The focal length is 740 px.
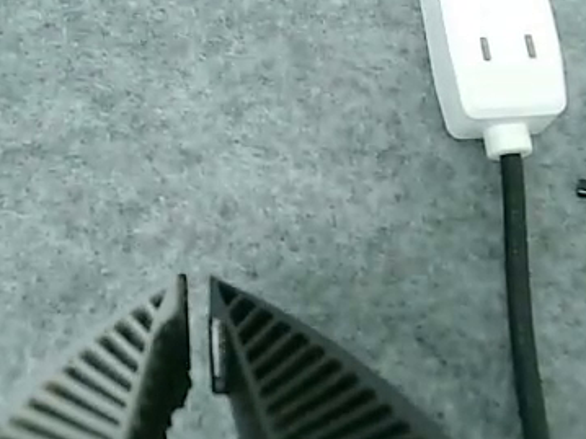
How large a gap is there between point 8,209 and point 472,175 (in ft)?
0.350

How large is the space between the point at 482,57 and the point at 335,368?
0.312 feet

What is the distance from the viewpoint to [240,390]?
104 millimetres

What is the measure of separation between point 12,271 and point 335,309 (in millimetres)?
71

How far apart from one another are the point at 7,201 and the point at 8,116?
0.020 meters

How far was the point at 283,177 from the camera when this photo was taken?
171 millimetres

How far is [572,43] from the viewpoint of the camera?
188mm

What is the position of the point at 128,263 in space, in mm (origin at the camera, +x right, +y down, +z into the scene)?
(-36, 10, 162)

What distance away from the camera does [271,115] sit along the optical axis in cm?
17.4

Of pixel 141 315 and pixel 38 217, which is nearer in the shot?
pixel 141 315

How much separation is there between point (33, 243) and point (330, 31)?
8.6cm

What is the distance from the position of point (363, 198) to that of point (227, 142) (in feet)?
0.112

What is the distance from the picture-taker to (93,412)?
0.092m

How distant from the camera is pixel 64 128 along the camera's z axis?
0.166m

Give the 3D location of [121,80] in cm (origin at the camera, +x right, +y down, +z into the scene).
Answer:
(-4.0, -3.3, 17.0)

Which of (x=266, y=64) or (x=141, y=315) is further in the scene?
(x=266, y=64)

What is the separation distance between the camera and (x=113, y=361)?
101 millimetres

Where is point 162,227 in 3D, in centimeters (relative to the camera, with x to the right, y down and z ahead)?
(-2.9, 0.2, 16.5)

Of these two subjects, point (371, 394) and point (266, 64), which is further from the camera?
point (266, 64)

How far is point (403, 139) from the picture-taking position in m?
0.177

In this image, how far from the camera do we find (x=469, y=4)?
0.171 m
